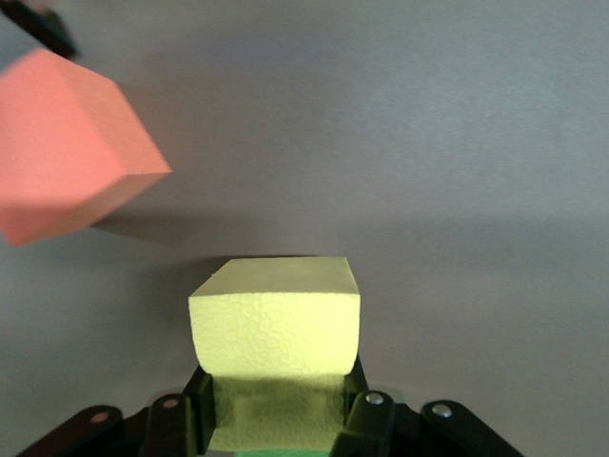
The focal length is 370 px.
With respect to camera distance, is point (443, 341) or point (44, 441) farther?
point (443, 341)

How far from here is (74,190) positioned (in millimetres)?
159

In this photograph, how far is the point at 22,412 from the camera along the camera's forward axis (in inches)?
9.32

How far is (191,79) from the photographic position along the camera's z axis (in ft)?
0.668

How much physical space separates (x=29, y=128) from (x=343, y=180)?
152 mm

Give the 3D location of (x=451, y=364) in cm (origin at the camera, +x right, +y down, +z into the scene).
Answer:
(9.3, 8.7, 23.6)

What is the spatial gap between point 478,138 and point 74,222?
0.224m

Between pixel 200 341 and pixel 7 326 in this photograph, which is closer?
pixel 200 341

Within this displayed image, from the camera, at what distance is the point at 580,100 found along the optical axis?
0.684 feet

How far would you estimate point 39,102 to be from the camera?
153mm

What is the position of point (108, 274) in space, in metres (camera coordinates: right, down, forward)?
(-0.120, 0.027, 0.221)

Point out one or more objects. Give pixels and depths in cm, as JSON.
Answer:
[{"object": "yellow block", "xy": [276, 314], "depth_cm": 11.8}, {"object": "orange block", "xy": [68, 144], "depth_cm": 15.5}]

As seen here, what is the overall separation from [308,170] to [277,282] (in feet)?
0.313

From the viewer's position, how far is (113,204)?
0.200 meters

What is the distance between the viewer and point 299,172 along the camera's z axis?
0.213 m

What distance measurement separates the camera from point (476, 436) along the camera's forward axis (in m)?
0.096

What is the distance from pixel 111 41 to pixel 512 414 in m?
0.335

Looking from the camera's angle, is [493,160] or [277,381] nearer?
[277,381]
